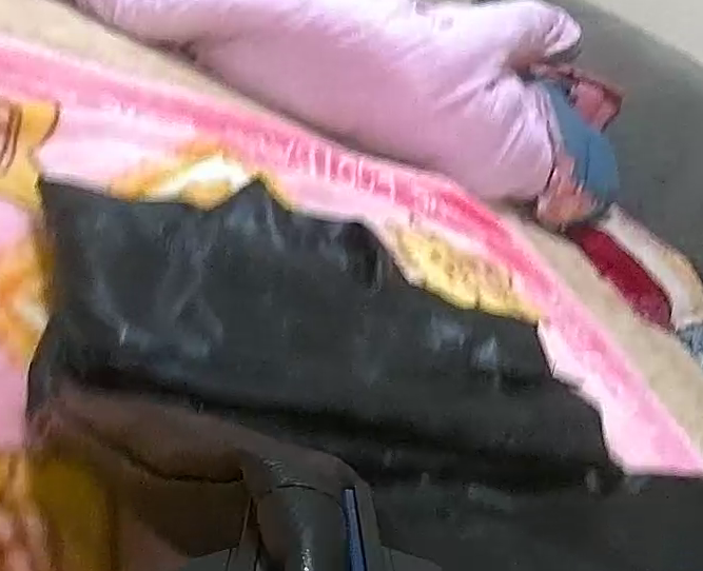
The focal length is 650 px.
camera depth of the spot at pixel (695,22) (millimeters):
1764
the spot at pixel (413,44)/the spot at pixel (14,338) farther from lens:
spot at pixel (413,44)
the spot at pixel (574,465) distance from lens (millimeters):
428
